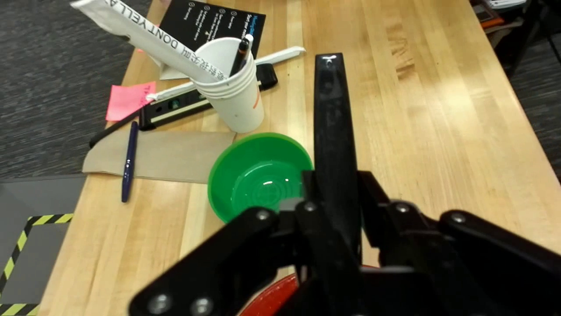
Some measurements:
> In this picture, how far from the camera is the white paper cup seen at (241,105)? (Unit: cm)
40.2 cm.
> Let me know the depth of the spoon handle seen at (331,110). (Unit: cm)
16.7 cm.
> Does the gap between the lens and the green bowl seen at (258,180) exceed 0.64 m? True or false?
False.
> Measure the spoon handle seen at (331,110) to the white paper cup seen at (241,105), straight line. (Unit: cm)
25.1 cm.
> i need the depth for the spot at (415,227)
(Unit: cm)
11.1 cm.
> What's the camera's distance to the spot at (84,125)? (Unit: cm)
211.0 cm.
